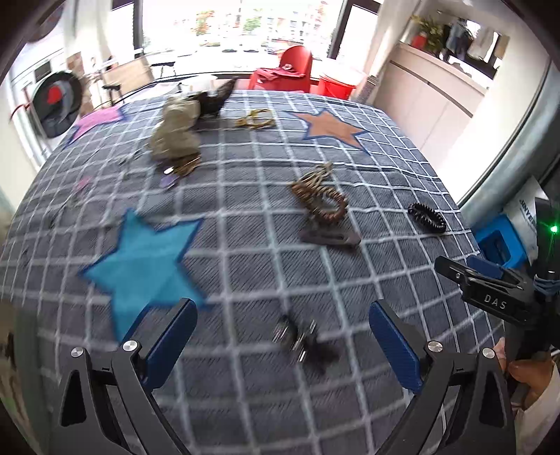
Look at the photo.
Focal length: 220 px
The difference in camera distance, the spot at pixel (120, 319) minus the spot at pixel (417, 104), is -102.5 centimeters.
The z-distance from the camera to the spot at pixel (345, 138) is 30.7 centimeters.
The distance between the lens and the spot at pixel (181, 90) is 112.0 centimeters.
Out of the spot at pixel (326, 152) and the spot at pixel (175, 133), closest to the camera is the spot at pixel (175, 133).
